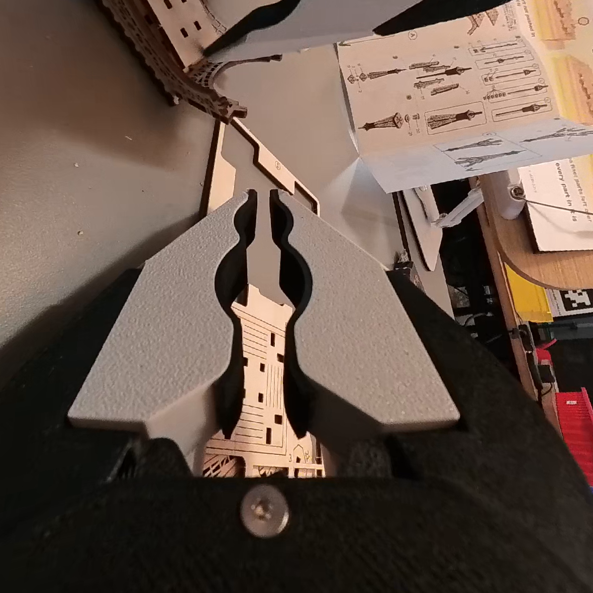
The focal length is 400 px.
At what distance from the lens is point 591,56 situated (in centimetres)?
35.2

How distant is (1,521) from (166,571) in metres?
0.024

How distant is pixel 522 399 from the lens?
74 millimetres

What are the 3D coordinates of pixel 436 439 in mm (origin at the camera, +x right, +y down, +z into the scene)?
(21, 20, 68)

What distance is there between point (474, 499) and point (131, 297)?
6.9 centimetres

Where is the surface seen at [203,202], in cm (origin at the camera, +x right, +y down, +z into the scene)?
(-3.7, -3.8, 15.2)

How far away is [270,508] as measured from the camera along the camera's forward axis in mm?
58

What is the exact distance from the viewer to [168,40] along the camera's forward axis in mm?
127

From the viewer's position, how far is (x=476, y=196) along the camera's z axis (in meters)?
0.416

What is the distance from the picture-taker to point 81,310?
0.347 ft

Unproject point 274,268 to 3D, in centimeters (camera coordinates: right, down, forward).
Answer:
(-1.1, -1.5, 19.1)

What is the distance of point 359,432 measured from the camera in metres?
0.071

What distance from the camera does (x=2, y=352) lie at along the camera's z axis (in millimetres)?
89

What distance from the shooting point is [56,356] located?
0.073 m

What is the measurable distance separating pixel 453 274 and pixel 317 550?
1830 millimetres
